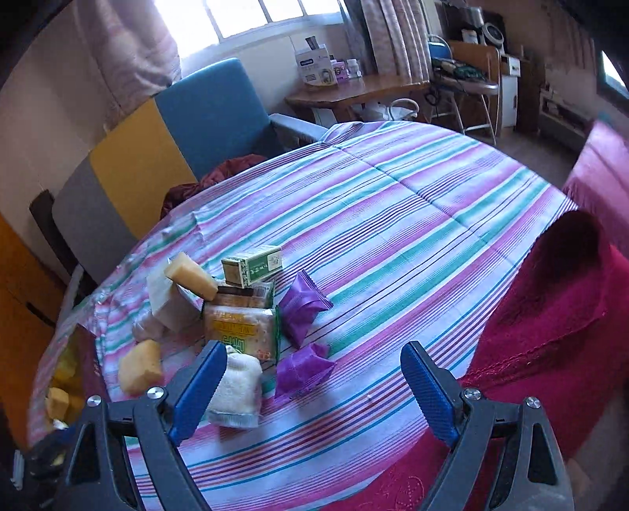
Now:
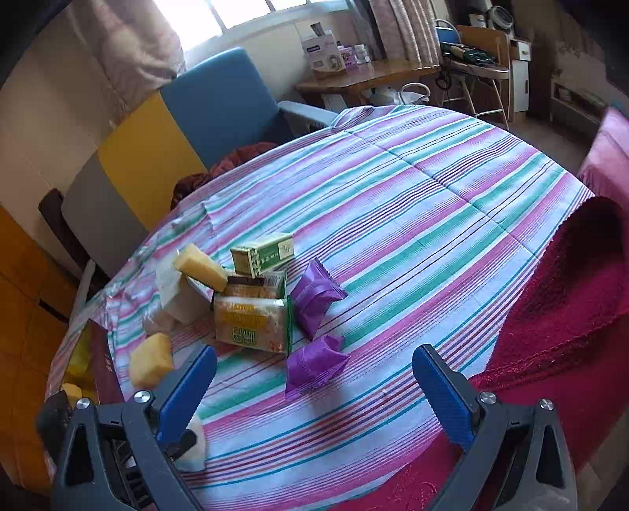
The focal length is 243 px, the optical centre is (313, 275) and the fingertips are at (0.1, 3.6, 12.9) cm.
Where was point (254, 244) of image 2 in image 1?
[244, 256]
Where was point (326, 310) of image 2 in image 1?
[312, 320]
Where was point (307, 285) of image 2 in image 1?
[294, 296]
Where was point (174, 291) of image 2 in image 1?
[165, 298]
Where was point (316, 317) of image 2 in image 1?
[303, 327]
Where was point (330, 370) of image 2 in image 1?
[318, 375]
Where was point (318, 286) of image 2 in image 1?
[305, 297]
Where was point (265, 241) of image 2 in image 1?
[254, 253]
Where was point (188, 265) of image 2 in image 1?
[179, 273]
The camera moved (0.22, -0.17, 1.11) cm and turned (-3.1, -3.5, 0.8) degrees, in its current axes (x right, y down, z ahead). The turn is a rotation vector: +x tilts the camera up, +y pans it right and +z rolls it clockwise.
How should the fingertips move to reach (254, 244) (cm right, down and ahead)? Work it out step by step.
In image 1: (244, 256)
Lens distortion: small
Without the rotation = (244, 256) rotated by (3.1, 3.5, -0.8) degrees = (259, 244)
Disparity in x = 259 - 254 = 5 px, too small to triangulate
Depth ≈ 25.4 cm
Right of the camera = (x - centre x) * depth / focal length = (254 - 313) * 25.4 / 243 = -6.2 cm
Down from the camera = (y - centre y) * depth / focal length = (244 - 275) * 25.4 / 243 = -3.2 cm
Offset = (right, down, depth) - fingertips = (-6.2, -3.2, 25.4) - (0.1, 3.6, 12.9) = (-6.3, -6.8, 12.5) cm
Between the fingers? no
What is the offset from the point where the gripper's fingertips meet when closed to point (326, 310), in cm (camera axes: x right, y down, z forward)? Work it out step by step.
In image 1: (312, 320)
Lens distortion: small
Without the rotation = (312, 320) rotated by (3.1, 3.5, -0.8) degrees = (327, 306)
Disparity in y = 306 - 310 = -4 px, too small to triangulate
Depth ≈ 22.8 cm
Right of the camera = (x - centre x) * depth / focal length = (326 - 313) * 22.8 / 243 = 1.2 cm
Down from the camera = (y - centre y) * depth / focal length = (310 - 275) * 22.8 / 243 = 3.3 cm
Offset = (right, down, depth) - fingertips = (1.2, 3.3, 22.8) - (0.1, 3.6, 12.9) = (1.1, -0.3, 9.9) cm
Between the fingers? no
